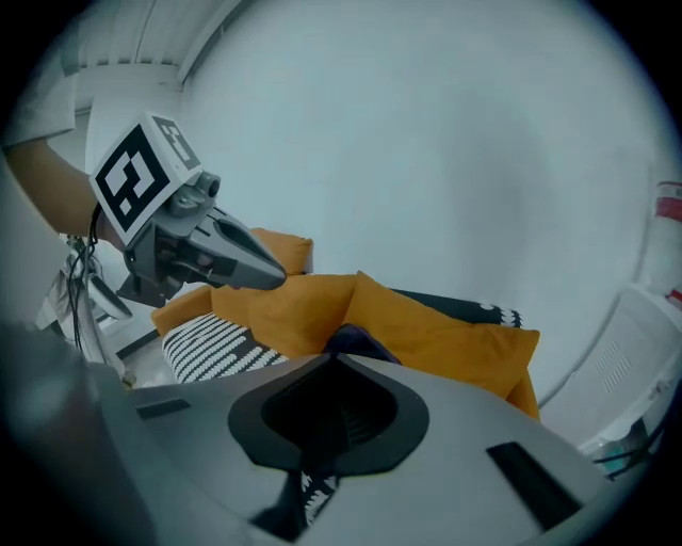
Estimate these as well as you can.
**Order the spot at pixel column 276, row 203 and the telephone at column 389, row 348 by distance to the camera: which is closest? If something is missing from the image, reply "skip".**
skip

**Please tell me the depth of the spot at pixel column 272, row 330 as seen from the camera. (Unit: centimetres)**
60.4 cm

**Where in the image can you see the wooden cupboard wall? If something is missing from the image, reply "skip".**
skip

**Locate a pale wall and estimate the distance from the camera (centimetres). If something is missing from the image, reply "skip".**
column 426, row 138, 33.3 cm

